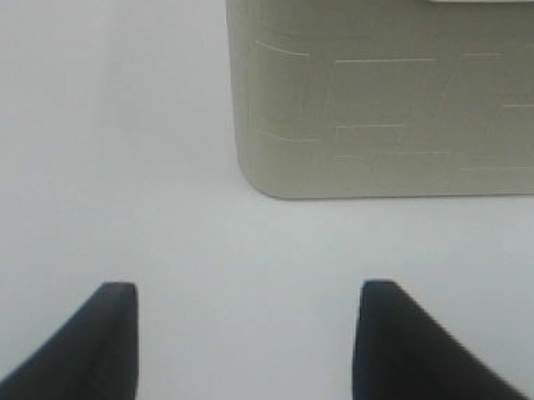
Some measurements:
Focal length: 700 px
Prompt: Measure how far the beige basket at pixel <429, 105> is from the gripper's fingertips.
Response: Around 8.7 in.

